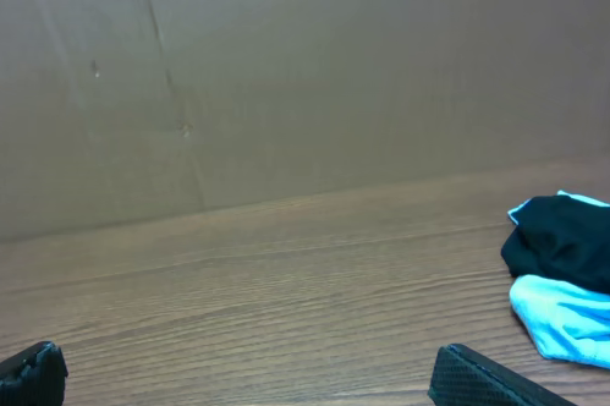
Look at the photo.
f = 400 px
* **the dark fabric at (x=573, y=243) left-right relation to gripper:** Right.
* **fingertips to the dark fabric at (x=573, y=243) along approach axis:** 9.0 in.
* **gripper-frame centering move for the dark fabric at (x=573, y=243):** Right 11.0 in and down 3.5 in.
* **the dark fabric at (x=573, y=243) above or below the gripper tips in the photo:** Above.
